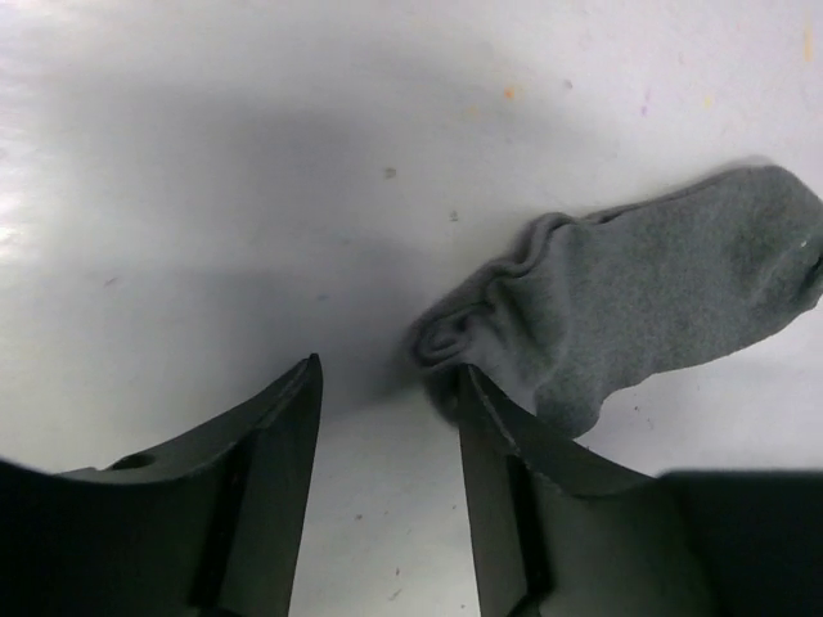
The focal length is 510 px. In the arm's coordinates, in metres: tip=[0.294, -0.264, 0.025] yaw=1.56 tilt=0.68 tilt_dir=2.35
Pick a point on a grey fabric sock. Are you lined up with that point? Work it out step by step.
Grey fabric sock: pixel (610, 298)
Spot straight below the gripper: (368, 350)
Error right in the picture ≈ 0.101 m
Error up in the picture ≈ 0.002 m
Picture right, in the arm's axes = (cos(yaw), sin(yaw)) = (cos(1.56), sin(1.56)) = (0.011, 1.000)
Picture up, in the arm's axes = (-sin(yaw), cos(yaw)) = (-1.000, 0.011)
Move = error right * picture right + error up * picture up = 0.101 * (0.011, 1.000) + 0.002 * (-1.000, 0.011) = (-0.001, 0.101) m
Goal = tip + move = (0.294, -0.264) + (-0.001, 0.101) = (0.293, -0.163) m
Distance to move = sqrt((-0.001)^2 + 0.101^2) = 0.101 m
Lined up (within 0.02 m)? 0.101 >= 0.02, so no
